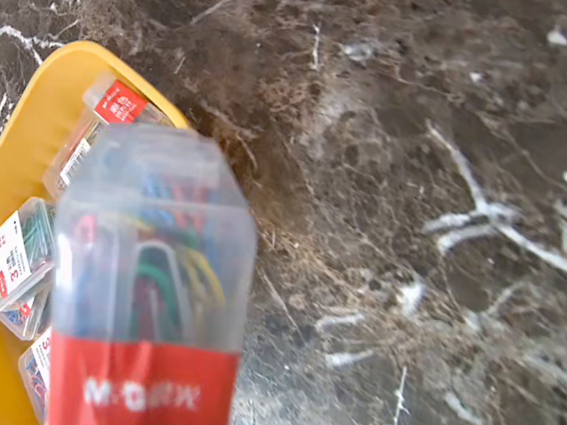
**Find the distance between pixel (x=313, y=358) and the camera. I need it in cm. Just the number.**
27.4

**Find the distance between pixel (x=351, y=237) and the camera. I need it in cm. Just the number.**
27.4

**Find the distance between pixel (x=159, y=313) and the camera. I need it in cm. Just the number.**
5.8

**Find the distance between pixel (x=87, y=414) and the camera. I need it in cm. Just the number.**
5.9

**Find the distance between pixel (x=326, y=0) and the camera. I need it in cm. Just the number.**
29.3

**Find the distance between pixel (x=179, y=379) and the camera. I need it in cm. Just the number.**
6.0

